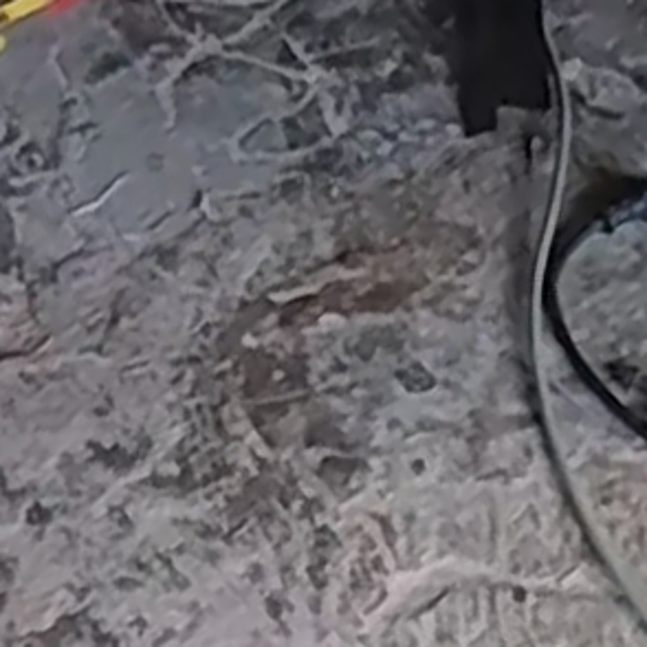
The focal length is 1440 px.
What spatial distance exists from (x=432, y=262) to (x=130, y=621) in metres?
0.26

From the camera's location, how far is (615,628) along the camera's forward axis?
2.080 ft

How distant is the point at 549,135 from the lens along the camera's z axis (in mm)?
819

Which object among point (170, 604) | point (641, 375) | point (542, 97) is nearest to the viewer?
point (170, 604)

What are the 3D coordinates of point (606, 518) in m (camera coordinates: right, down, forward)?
(0.129, 0.089, 0.667)

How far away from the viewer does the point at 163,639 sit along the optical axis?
1.973 feet

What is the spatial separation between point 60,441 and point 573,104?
0.37 meters

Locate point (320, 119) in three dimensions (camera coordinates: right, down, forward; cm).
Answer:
(-0.2, -11.5, 82.2)

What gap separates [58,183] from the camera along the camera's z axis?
2.533 ft

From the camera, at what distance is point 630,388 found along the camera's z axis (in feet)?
2.35

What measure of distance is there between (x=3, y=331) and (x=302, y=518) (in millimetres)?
180

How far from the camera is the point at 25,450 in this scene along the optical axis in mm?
653

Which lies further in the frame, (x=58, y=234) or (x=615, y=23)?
(x=615, y=23)

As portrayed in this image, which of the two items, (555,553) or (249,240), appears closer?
(555,553)

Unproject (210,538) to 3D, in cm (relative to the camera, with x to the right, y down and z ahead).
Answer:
(-5.0, 9.4, 63.3)

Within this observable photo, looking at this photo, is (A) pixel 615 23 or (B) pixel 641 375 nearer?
(B) pixel 641 375

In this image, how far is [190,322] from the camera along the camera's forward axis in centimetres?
71.1

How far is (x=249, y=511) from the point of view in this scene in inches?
25.34

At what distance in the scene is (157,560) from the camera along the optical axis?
24.56 inches

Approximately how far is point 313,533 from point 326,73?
0.32 meters

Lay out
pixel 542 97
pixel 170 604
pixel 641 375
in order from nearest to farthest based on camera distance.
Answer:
1. pixel 170 604
2. pixel 641 375
3. pixel 542 97

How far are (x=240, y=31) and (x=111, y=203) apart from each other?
157 millimetres

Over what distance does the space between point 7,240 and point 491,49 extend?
1.027ft
